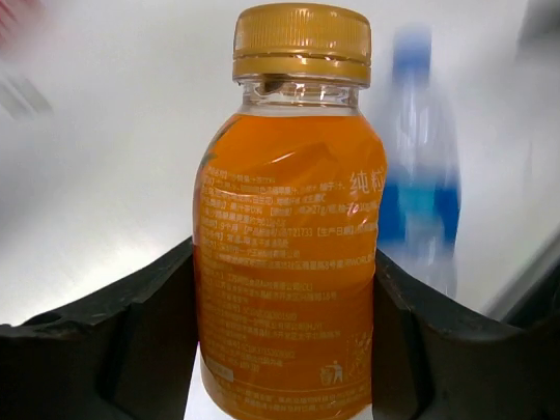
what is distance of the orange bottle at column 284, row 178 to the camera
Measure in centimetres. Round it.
10 centimetres
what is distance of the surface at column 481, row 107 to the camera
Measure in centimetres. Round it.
37 centimetres
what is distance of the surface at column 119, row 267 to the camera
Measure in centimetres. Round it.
30 centimetres
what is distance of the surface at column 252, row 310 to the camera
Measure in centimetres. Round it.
9 centimetres
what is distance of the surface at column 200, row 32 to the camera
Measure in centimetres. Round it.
32 centimetres
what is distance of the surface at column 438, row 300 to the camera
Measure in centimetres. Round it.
9 centimetres
